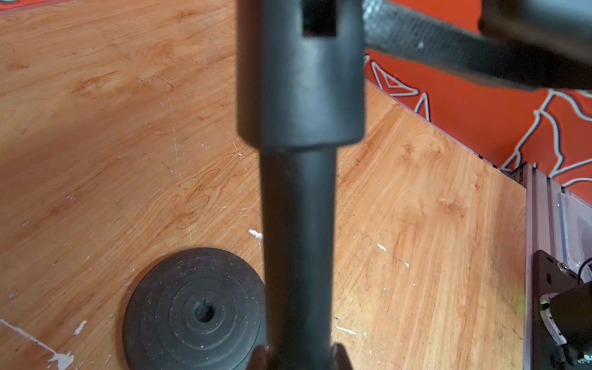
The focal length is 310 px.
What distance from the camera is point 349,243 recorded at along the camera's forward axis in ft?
1.15

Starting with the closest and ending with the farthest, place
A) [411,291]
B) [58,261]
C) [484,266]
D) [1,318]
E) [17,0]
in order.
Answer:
[1,318] < [58,261] < [411,291] < [484,266] < [17,0]

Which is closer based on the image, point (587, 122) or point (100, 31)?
point (100, 31)

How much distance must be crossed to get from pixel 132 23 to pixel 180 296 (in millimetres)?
396

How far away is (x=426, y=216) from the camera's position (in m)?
0.41

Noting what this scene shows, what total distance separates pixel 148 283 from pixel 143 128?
7.00 inches

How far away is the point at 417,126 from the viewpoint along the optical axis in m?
0.54

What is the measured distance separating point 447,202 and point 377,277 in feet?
0.60

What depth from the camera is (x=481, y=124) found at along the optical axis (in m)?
0.60

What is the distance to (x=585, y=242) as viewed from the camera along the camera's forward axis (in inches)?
19.37

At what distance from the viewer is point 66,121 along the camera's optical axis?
1.074ft

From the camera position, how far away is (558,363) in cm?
33.5

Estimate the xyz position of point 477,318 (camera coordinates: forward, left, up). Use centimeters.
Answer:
(34.4, -20.0, -13.7)

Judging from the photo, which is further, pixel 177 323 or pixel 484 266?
pixel 484 266

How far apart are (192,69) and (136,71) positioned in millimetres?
72

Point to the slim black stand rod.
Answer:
(299, 228)

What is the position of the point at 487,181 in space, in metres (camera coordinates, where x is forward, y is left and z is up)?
(0.507, -0.311, 0.006)

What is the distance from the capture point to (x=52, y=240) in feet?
0.85
